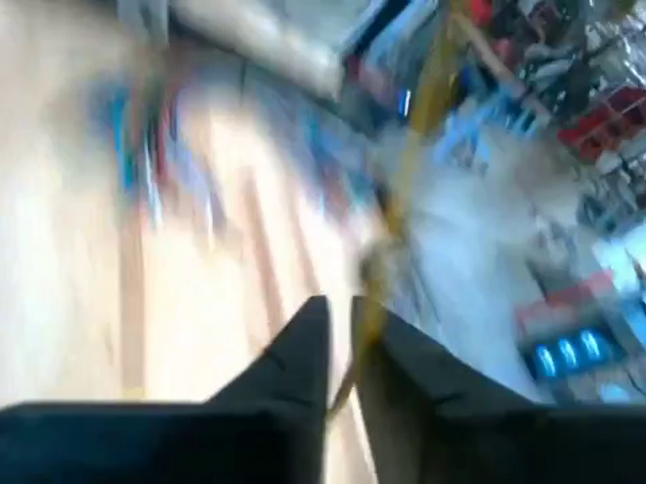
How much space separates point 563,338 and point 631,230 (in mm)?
1491

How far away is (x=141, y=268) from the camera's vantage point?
268mm

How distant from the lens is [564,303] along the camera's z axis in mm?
2987

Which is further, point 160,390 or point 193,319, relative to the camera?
point 193,319

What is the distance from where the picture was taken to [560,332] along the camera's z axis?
2.52 m

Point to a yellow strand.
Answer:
(374,304)

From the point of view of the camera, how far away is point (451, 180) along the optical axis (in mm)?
3379

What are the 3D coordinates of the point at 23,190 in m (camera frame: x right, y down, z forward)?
(-0.173, -0.030, 0.240)

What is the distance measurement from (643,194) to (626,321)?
1619 millimetres

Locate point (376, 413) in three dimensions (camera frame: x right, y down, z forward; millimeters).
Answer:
(9, 29, 75)

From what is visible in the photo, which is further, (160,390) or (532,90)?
(532,90)

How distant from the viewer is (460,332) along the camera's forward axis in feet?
7.43

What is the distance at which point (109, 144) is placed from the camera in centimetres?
29.8

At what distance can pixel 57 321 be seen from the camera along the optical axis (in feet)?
0.71

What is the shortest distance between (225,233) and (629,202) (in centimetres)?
417.5

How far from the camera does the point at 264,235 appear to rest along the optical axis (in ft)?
1.20

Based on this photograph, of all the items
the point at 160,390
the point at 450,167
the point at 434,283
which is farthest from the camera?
the point at 450,167

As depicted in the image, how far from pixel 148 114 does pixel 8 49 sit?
0.322ft
